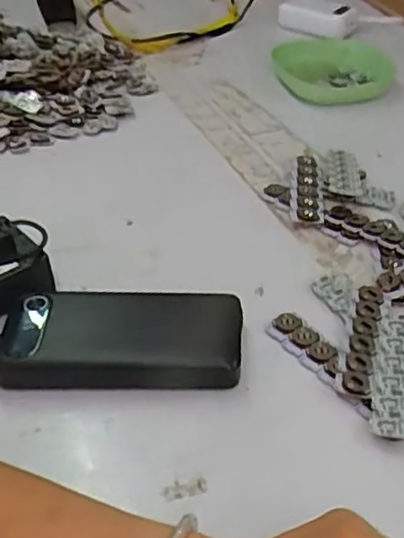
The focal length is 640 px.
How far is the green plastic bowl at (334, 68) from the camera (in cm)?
80.4
